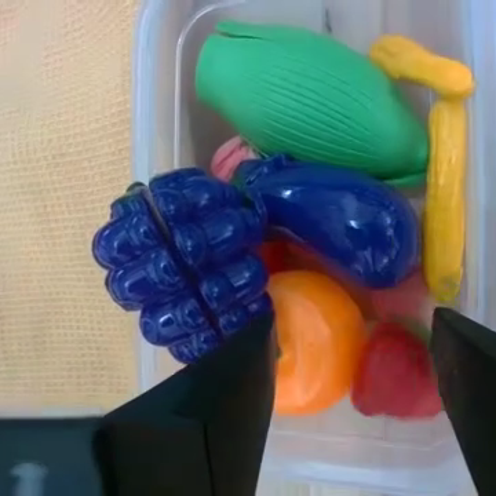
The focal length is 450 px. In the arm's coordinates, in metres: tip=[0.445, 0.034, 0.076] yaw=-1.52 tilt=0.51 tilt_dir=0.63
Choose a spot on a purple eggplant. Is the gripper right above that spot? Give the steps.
Purple eggplant: at (341, 221)
Going straight down, the gripper lands at: (378, 318)
Gap right in the picture ≈ -0.008 m
Gap up in the picture ≈ 0.030 m
Picture right, in the arm's axes = (cos(yaw), sin(yaw)) = (cos(-1.52), sin(-1.52)) = (0.051, -0.999)
Picture up, in the arm's axes = (-sin(yaw), cos(yaw)) = (0.999, 0.051)
Move = gap right · picture right + gap up · picture up = -0.008 · (0.051, -0.999) + 0.030 · (0.999, 0.051) = (0.030, 0.010) m
New position = tip + move = (0.445, 0.034) + (0.030, 0.010) = (0.475, 0.044) m
Length of the move = √(0.030² + 0.010²) = 0.032 m
Lined up (within 0.02 m)? 0.032 ≥ 0.02, so no
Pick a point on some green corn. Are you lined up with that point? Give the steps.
Green corn: at (313, 97)
Going straight down, the gripper lands at: (378, 318)
Gap right in the picture ≈ -0.018 m
Gap up in the picture ≈ 0.073 m
Picture right, in the arm's axes = (cos(yaw), sin(yaw)) = (cos(-1.52), sin(-1.52)) = (0.051, -0.999)
Picture up, in the arm's axes = (-sin(yaw), cos(yaw)) = (0.999, 0.051)
Move = gap right · picture right + gap up · picture up = -0.018 · (0.051, -0.999) + 0.073 · (0.999, 0.051) = (0.072, 0.022) m
New position = tip + move = (0.445, 0.034) + (0.072, 0.022) = (0.517, 0.056) m
Length of the move = √(0.072² + 0.022²) = 0.075 m
Lined up (within 0.02 m)? 0.075 ≥ 0.02, so no
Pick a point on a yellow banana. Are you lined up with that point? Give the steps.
Yellow banana: at (444, 166)
Going straight down, the gripper lands at: (378, 318)
Gap right in the picture ≈ 0.022 m
Gap up in the picture ≈ 0.048 m
Picture right, in the arm's axes = (cos(yaw), sin(yaw)) = (cos(-1.52), sin(-1.52)) = (0.051, -0.999)
Picture up, in the arm's axes = (-sin(yaw), cos(yaw)) = (0.999, 0.051)
Move = gap right · picture right + gap up · picture up = 0.022 · (0.051, -0.999) + 0.048 · (0.999, 0.051) = (0.049, -0.020) m
New position = tip + move = (0.445, 0.034) + (0.049, -0.020) = (0.494, 0.014) m
Length of the move = √(0.049² + (-0.020)²) = 0.053 m
Lined up (within 0.02 m)? 0.053 ≥ 0.02, so no
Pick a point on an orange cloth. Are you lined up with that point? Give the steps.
Orange cloth: at (17, 207)
Going straight down, the gripper lands at: (378, 318)
Gap right in the picture ≈ -0.166 m
Gap up in the picture ≈ 0.047 m
Picture right, in the arm's axes = (cos(yaw), sin(yaw)) = (cos(-1.52), sin(-1.52)) = (0.051, -0.999)
Picture up, in the arm's axes = (-sin(yaw), cos(yaw)) = (0.999, 0.051)
Move = gap right · picture right + gap up · picture up = -0.166 · (0.051, -0.999) + 0.047 · (0.999, 0.051) = (0.038, 0.168) m
New position = tip + move = (0.445, 0.034) + (0.038, 0.168) = (0.483, 0.202) m
Length of the move = √(0.038² + 0.168²) = 0.172 m
Lined up (within 0.02 m)? 0.172 ≥ 0.02, so no
